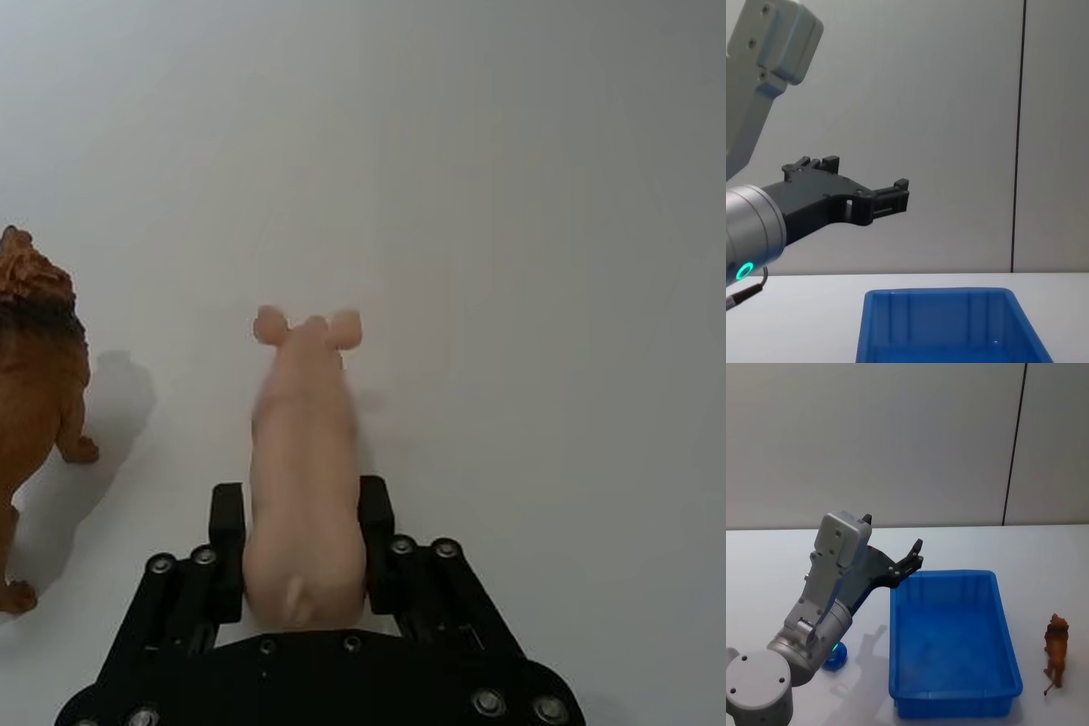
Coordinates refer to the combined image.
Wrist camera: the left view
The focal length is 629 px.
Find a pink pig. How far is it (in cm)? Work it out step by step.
Pixel: (303, 441)
Edge pixels: (250, 468), (359, 468)
Apparent size = 359 - 250 = 109 px
True size: about 2.8 cm
Distance = focal length * true size / apparent size = 629 * 2.8 / 109 = 16.2 cm
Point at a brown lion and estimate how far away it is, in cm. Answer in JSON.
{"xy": [5, 424], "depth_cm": 16.2}
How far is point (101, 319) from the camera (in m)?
0.240
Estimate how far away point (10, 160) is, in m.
0.295
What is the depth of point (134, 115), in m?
0.310
